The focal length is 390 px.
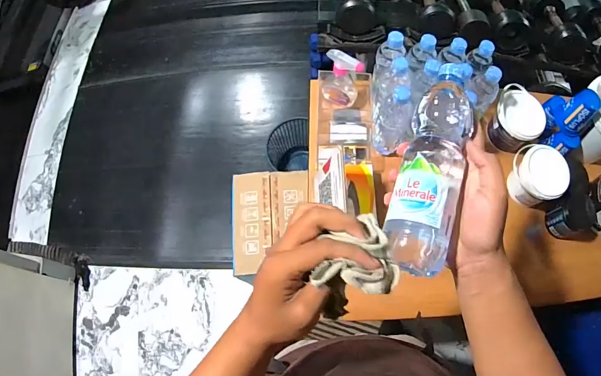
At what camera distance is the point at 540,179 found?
0.737 m

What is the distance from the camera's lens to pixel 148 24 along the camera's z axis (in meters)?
2.130

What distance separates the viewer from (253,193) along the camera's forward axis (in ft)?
4.337

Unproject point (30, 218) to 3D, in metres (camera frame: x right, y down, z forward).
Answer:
(-1.461, 0.147, 1.710)

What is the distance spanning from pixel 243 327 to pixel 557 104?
2.905 ft

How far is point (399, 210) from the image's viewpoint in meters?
0.350

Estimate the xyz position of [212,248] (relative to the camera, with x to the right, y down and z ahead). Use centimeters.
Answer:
(-37.4, 25.4, 160.4)

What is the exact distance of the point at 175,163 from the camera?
174.1 cm

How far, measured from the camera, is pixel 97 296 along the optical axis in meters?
1.601

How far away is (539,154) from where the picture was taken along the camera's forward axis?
2.473 ft

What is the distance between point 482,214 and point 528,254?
613 millimetres

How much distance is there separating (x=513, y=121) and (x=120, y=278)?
1.660 metres

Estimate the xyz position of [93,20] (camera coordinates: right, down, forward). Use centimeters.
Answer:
(-142.6, -112.9, 218.1)

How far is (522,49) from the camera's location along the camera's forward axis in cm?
92.6

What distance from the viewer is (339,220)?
0.328 metres
